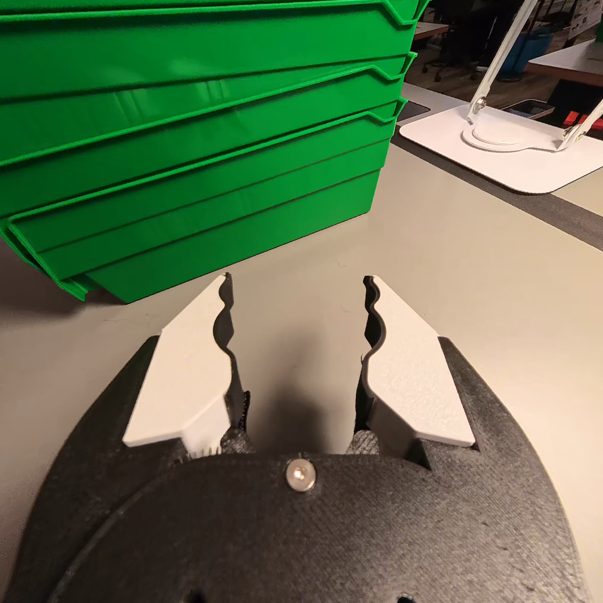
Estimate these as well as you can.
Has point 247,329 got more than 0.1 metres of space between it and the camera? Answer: yes
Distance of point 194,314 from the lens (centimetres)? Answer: Approximately 10.0 centimetres.
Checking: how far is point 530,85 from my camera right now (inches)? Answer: 105.3 inches.
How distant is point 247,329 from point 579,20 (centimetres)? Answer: 447.9 centimetres or so.
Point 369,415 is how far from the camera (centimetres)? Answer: About 7.3 centimetres from the camera.
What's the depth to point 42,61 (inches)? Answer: Close to 4.4 inches.
